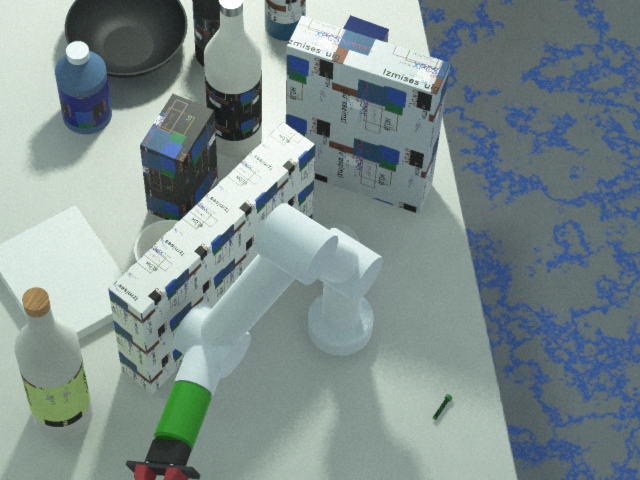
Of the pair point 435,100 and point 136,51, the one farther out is point 136,51.
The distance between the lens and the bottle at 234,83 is 2.26 m.
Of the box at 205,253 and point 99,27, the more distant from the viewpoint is point 99,27.
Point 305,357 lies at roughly 2.25 m from the camera.
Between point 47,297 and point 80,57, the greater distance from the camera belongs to point 80,57.
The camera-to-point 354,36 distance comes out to 2.17 m.
